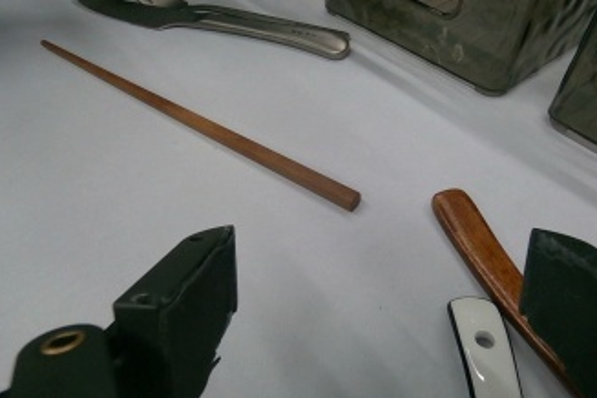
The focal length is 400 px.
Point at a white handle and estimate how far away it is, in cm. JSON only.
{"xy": [492, 364], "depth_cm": 11.6}
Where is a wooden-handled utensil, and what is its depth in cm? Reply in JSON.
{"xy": [479, 241], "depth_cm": 15.0}
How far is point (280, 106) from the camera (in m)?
0.215
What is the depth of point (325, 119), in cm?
20.7
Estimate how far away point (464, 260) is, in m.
0.150
